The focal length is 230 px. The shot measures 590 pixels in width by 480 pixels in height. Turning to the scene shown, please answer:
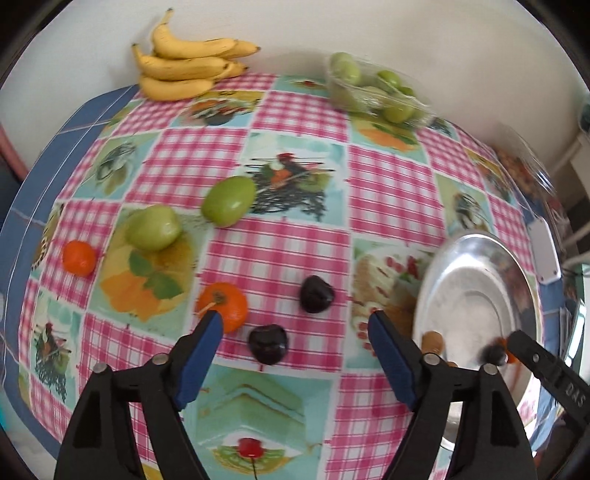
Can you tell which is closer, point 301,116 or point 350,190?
point 350,190

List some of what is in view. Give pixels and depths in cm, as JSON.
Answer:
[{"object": "mandarin", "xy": [223, 305], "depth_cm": 14.1}, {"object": "steel bowl", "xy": [476, 292], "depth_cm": 19.4}, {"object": "checked tablecloth", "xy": [280, 259], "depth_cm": 19.1}]

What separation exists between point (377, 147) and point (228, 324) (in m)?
0.267

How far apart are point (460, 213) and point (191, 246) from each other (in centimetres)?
31.7

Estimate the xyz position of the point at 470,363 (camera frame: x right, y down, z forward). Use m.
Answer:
(0.186, 0.115, 0.164)

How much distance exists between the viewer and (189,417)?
131mm

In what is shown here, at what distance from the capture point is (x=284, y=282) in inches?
7.24

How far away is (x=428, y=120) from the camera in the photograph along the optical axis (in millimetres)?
263

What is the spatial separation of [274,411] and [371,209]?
20.5cm

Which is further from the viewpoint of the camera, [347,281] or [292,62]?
[292,62]

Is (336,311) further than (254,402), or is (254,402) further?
(336,311)

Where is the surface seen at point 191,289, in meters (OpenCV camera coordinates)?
(-0.085, 0.029, 0.174)

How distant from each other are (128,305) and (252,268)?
0.121m

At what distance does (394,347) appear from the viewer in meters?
0.083

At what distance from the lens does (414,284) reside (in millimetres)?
193

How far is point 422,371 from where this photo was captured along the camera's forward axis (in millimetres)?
68

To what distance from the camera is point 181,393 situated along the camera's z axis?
0.061 m

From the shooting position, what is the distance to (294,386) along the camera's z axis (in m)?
0.152
